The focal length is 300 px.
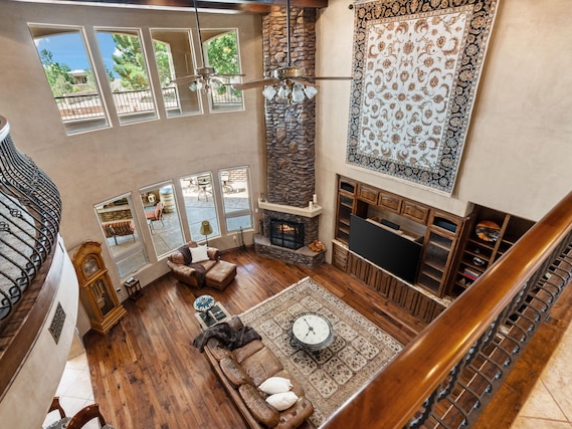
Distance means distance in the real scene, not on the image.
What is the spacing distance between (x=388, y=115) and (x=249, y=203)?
418 centimetres

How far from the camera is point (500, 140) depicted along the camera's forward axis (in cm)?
420

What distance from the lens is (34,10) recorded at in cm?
440

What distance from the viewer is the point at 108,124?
5.53 m

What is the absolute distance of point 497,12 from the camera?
3.79 metres

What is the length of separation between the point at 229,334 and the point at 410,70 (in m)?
5.23

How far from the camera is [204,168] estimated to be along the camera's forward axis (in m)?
7.08

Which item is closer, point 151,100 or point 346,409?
point 346,409

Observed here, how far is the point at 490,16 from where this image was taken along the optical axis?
3.83 meters

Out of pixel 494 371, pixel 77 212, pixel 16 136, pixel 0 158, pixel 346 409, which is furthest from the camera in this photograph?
pixel 77 212

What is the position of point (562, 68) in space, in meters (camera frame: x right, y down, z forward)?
(3.11, -1.65, 3.51)

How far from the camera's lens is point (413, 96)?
4921 mm

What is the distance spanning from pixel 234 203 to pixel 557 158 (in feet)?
21.4

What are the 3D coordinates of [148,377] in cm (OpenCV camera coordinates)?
(-231, 273, 499)

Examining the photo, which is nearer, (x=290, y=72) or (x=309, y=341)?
(x=290, y=72)

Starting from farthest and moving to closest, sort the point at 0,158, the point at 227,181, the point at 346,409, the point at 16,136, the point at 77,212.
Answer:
the point at 227,181 > the point at 77,212 > the point at 16,136 > the point at 0,158 > the point at 346,409

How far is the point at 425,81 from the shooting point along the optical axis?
185 inches

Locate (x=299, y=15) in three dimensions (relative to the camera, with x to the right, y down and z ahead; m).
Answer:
(0.24, -3.86, 5.86)

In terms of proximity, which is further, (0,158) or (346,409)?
(0,158)

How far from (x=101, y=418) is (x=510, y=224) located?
21.4ft

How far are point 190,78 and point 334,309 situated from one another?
16.5 feet

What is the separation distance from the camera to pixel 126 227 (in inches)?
261

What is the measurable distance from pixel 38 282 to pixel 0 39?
4.33 m
